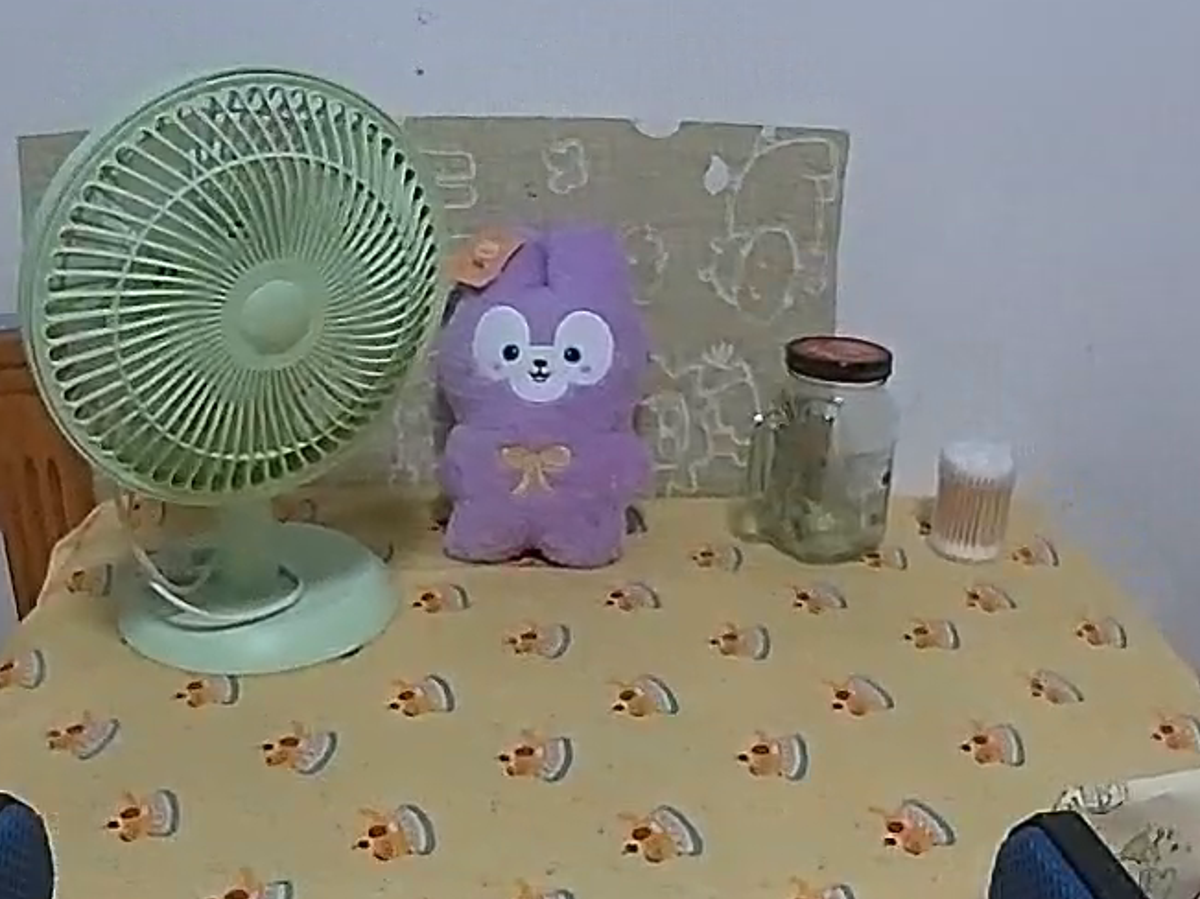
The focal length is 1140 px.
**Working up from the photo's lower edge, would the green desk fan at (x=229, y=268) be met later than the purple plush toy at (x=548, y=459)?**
Yes

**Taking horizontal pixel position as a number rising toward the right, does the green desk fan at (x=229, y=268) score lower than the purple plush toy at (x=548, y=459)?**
Yes

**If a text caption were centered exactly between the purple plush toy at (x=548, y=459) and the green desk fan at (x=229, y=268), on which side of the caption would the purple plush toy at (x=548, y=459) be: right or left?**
Right

